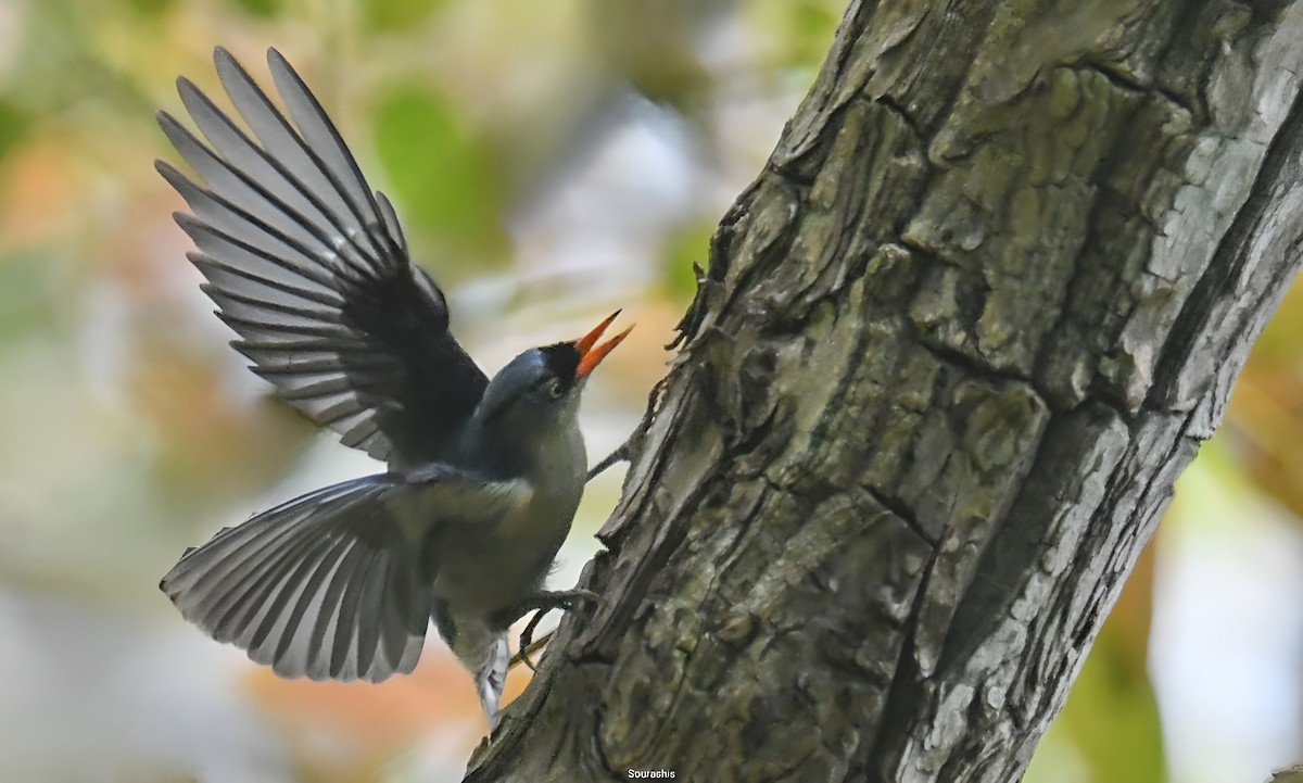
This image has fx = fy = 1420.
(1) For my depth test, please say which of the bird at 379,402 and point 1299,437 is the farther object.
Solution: Point 1299,437 lies farther out.
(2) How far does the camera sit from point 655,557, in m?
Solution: It's 0.212 m away.
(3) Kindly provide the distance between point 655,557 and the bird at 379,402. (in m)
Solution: ~0.070 m
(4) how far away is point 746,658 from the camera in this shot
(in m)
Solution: Roughly 0.200 m.
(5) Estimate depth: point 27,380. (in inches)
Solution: 13.0 in, roughly.
